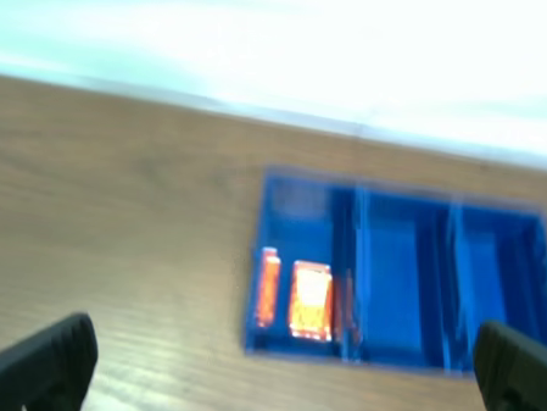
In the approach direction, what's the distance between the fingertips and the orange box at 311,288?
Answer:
0.245 meters
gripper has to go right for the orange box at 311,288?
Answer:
yes
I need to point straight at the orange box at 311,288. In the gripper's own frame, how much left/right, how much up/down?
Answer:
0.019 meters to the right, then 0.186 meters down
